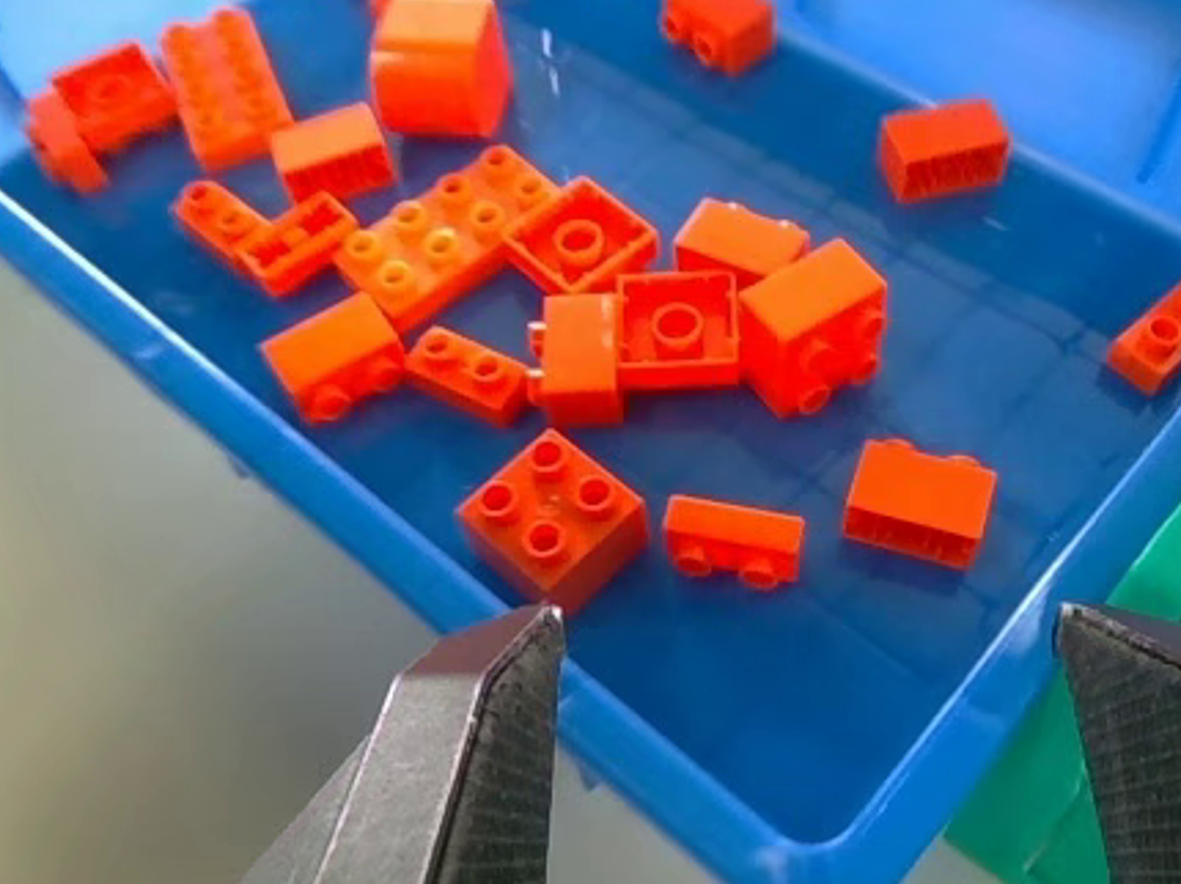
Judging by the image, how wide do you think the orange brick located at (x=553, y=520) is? Measured across, the orange brick located at (x=553, y=520) comes to 3.2 centimeters.
